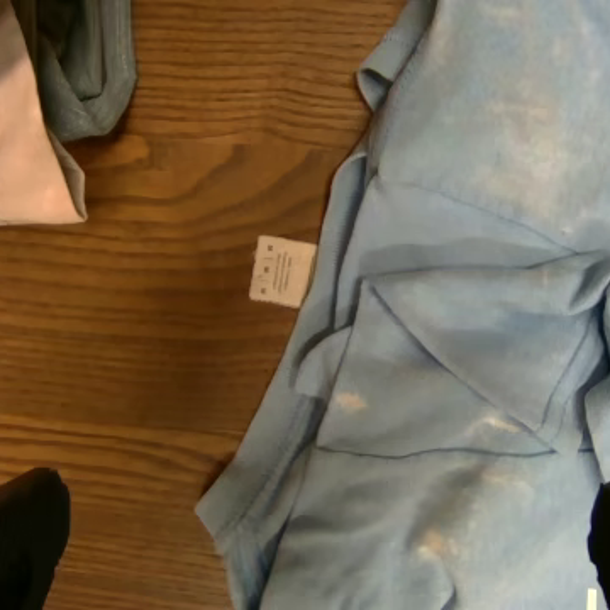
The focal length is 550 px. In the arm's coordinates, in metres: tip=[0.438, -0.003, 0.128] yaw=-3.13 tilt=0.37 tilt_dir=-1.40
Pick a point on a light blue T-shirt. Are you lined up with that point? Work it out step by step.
Light blue T-shirt: at (587, 319)
Where the gripper would land: (349, 372)
Offset right in the image ≈ 0.087 m
Offset up in the image ≈ 0.021 m
Image right, in the arm's axes = (cos(yaw), sin(yaw)) = (cos(-3.13), sin(-3.13)) = (-1.000, -0.012)
Image up, in the arm's axes = (-sin(yaw), cos(yaw)) = (0.012, -1.000)
Move = offset right × image right + offset up × image up = 0.087 × (-1.000, -0.012) + 0.021 × (0.012, -1.000) = (-0.087, -0.022) m
New position = tip + move = (0.438, -0.003) + (-0.087, -0.022) = (0.351, -0.025) m
Distance to move = √((-0.087)² + (-0.022)²) = 0.090 m
Lined up (within 0.02 m)? 0.090 ≥ 0.02, so no
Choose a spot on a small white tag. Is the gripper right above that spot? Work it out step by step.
Small white tag: at (277, 287)
Where the gripper would land: (349, 372)
Offset right in the image ≈ -0.031 m
Offset up in the image ≈ 0.029 m
Image right, in the arm's axes = (cos(yaw), sin(yaw)) = (cos(-3.13), sin(-3.13)) = (-1.000, -0.012)
Image up, in the arm's axes = (-sin(yaw), cos(yaw)) = (0.012, -1.000)
Move = offset right × image right + offset up × image up = -0.031 × (-1.000, -0.012) + 0.029 × (0.012, -1.000) = (0.031, -0.029) m
New position = tip + move = (0.438, -0.003) + (0.031, -0.029) = (0.469, -0.032) m
Distance to move = √(0.031² + (-0.029)²) = 0.042 m
Lined up (within 0.02 m)? 0.042 ≥ 0.02, so no
